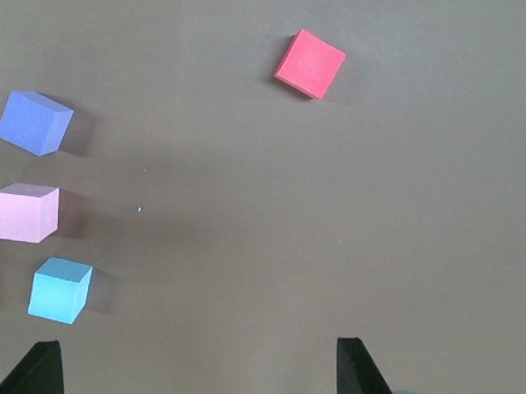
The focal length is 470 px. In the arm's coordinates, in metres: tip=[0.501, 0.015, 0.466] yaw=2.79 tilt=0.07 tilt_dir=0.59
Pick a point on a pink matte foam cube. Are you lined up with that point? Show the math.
Pink matte foam cube: pixel (309, 66)
Where the gripper would land: (233, 162)
Offset right in the image ≈ 0.091 m
Offset up in the image ≈ 0.120 m
Image right, in the arm's axes = (cos(yaw), sin(yaw)) = (cos(2.79), sin(2.79)) = (-0.939, 0.344)
Image up, in the arm's axes = (-sin(yaw), cos(yaw)) = (-0.344, -0.939)
Move = offset right * image right + offset up * image up = 0.091 * (-0.939, 0.344) + 0.120 * (-0.344, -0.939) = (-0.127, -0.081) m
New position = tip + move = (0.501, 0.015) + (-0.127, -0.081) = (0.374, -0.066) m
Length of the move = sqrt((-0.127)^2 + (-0.081)^2) = 0.151 m
Lined up (within 0.02 m)? 0.151 >= 0.02, so no
